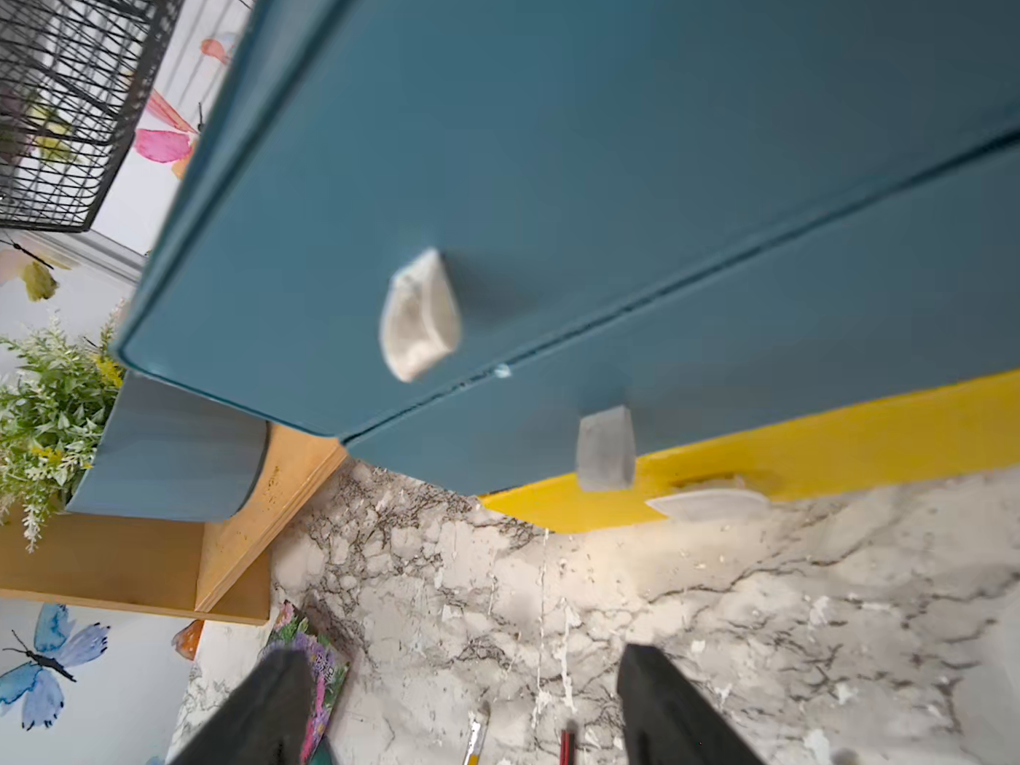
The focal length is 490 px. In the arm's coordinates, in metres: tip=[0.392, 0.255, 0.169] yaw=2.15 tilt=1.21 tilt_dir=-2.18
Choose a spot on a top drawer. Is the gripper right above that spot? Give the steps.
Top drawer: at (583, 127)
Spot straight below the gripper: (747, 717)
Error right in the picture ~ 0.062 m (measured parallel to the ground, though from here the point appears left of the landing spot)
Error up in the picture ~ 0.058 m
Picture right, in the arm's axes = (cos(yaw), sin(yaw)) = (cos(2.15), sin(2.15)) = (-0.547, 0.837)
Picture up, in the arm's axes = (-sin(yaw), cos(yaw)) = (-0.837, -0.547)
Move = error right * picture right + error up * picture up = 0.062 * (-0.547, 0.837) + 0.058 * (-0.837, -0.547) = (-0.082, 0.020) m
Target = tip + move = (0.392, 0.255) + (-0.082, 0.020) = (0.310, 0.275) m
Distance to move = sqrt((-0.082)**2 + 0.020**2) = 0.084 m
Lined up (within 0.02 m)? 0.084 >= 0.02, so no
